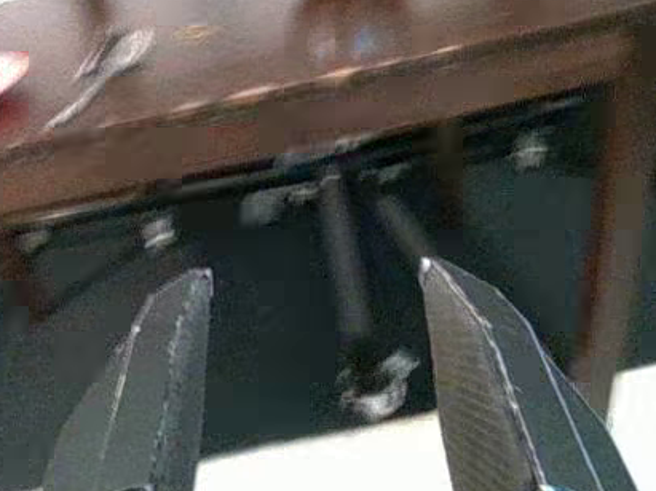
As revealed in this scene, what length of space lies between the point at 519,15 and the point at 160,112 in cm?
31.4

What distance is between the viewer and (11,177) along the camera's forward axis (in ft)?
1.65

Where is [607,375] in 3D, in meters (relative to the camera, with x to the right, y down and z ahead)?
(0.319, 0.149, 0.780)

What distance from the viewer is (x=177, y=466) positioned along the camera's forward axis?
79 mm

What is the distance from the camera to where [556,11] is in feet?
1.77

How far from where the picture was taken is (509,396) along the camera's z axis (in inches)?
3.12

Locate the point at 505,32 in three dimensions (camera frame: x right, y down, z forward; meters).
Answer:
(0.143, -0.174, 0.526)

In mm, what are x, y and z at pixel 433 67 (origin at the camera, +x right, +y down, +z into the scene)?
(85, -146, 525)

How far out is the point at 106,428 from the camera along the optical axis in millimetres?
73

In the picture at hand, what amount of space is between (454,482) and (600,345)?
0.72 metres

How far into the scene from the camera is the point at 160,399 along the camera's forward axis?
0.08 meters

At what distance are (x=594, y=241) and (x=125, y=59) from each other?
0.52 m

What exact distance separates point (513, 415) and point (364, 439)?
38.15 inches

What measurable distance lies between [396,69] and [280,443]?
2.198 ft

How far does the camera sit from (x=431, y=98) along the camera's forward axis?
0.54 metres

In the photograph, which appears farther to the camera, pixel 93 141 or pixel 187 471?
pixel 93 141

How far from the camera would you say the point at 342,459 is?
0.98 m

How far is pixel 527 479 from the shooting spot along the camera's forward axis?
0.07 m

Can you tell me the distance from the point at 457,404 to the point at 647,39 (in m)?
0.55
